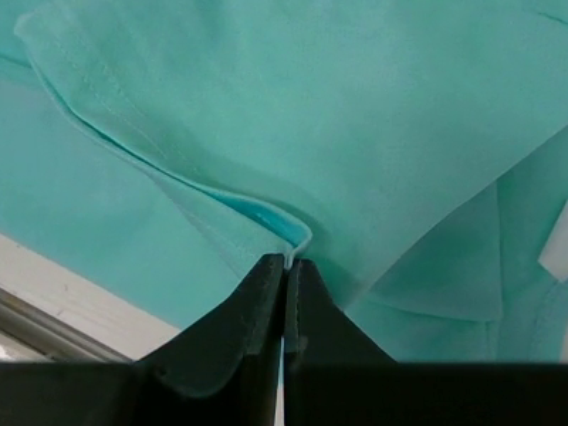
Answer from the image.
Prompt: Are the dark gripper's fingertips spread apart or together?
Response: Together

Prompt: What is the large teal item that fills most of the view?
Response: It is a piece of cloth, probably a garment such as a shirt.

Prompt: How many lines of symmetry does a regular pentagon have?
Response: A regular pentagon has five lines of symmetry.

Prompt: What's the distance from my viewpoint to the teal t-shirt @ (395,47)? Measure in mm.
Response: 192 mm, roughly.

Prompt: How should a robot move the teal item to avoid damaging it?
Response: Keep a secure hold on its edge and lift slowly, without yanking or snagging it.

